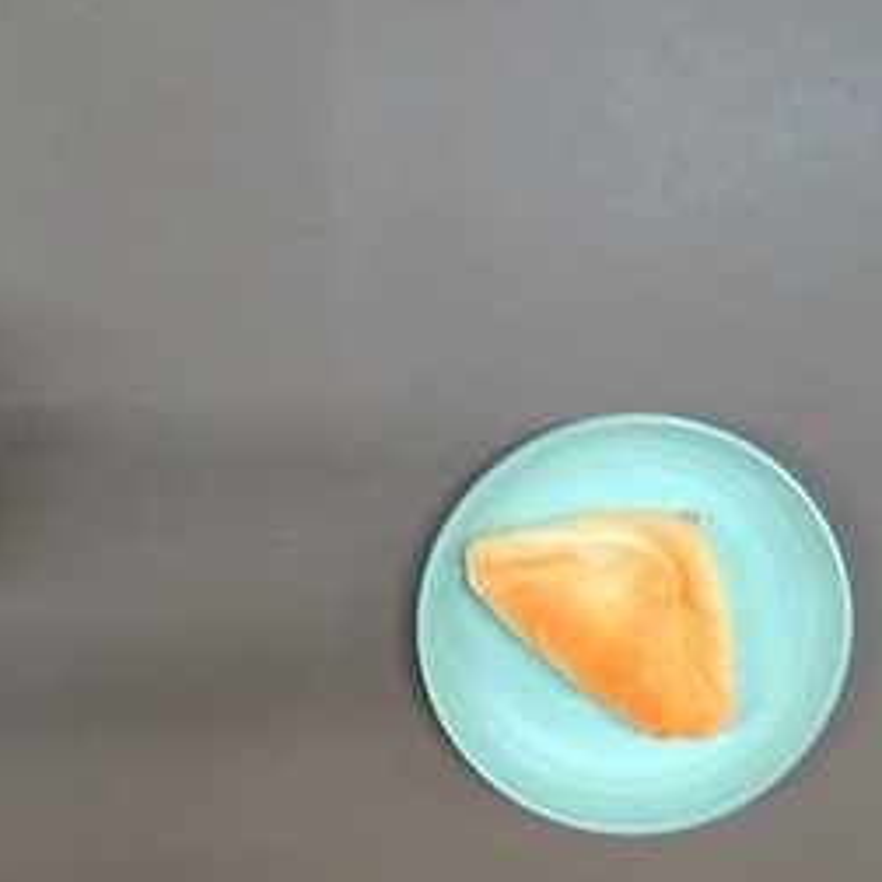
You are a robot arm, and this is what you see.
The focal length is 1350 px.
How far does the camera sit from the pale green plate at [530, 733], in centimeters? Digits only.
64.3
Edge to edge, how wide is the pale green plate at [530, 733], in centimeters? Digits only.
20.3
